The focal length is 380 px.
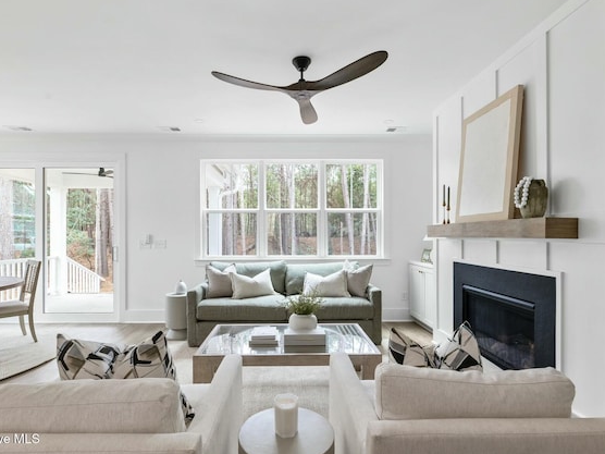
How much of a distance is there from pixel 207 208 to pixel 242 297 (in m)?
1.59

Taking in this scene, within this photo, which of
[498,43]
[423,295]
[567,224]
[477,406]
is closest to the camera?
[477,406]

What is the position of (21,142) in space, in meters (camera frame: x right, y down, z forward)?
(-3.75, -1.13, 4.99)

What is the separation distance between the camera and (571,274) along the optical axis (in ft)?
7.50

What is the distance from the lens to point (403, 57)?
288 cm

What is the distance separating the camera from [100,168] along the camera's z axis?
513cm

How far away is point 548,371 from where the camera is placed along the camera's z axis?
4.05 ft

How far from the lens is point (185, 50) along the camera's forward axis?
2.70 metres

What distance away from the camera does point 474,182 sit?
3.16 meters

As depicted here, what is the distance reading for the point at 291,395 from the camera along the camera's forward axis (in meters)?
1.55

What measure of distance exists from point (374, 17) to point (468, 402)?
215cm

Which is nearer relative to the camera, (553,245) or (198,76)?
(553,245)

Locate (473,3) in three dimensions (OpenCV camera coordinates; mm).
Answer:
(971, -1267, 2211)

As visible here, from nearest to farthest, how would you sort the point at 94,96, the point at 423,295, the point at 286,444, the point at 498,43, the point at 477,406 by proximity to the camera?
the point at 477,406 → the point at 286,444 → the point at 498,43 → the point at 94,96 → the point at 423,295

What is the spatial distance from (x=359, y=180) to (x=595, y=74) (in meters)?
3.44

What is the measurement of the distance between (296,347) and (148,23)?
2408 millimetres

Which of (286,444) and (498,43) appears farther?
(498,43)

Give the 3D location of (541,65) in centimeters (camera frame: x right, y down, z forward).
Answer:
(152, -103, 249)

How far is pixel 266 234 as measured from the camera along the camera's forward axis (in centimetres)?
531

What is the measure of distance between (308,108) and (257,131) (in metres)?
2.12

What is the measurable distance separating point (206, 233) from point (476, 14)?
159 inches

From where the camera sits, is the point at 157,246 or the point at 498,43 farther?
the point at 157,246

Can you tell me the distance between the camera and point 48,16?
224 cm
